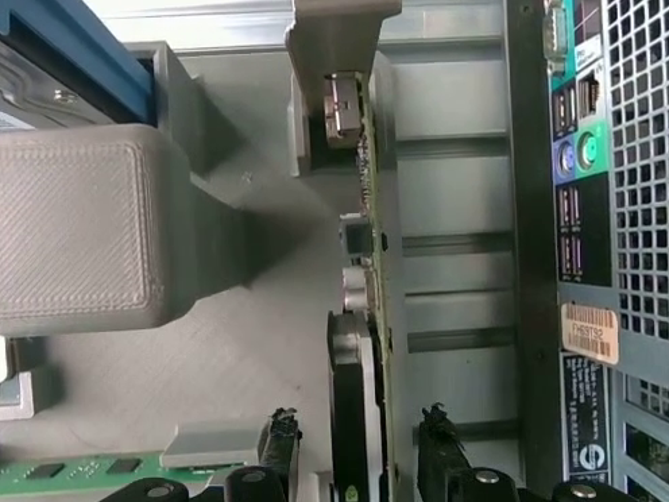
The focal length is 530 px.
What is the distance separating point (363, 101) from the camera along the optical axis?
0.442 ft

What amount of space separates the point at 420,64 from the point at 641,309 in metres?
0.13

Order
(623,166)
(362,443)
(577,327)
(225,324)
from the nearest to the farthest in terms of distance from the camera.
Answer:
(362,443)
(623,166)
(577,327)
(225,324)

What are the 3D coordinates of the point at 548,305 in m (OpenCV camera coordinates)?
(0.083, 0.021, 0.204)

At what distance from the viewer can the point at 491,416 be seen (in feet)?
0.72

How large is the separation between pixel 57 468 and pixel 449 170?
0.19 metres

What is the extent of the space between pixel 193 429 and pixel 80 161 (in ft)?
0.54

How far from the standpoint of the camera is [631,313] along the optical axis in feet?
0.51

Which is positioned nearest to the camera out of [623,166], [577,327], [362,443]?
[362,443]

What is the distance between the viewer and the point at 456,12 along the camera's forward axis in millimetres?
221

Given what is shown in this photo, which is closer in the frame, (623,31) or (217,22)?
(623,31)

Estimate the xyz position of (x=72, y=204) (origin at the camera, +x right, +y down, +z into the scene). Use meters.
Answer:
(-0.035, -0.006, 0.072)

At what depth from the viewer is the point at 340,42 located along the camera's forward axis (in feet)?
0.35

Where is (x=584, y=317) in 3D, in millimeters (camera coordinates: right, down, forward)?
(88, 23, 184)

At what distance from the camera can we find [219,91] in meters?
0.21

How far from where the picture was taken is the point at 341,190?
0.704ft

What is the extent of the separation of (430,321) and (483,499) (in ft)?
0.42

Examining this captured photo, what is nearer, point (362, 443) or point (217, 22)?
point (362, 443)

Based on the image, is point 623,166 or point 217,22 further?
point 217,22

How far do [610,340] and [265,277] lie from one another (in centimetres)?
12.6

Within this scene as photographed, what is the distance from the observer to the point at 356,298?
0.14 m

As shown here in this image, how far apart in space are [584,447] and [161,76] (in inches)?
8.12

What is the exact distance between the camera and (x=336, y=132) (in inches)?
5.73
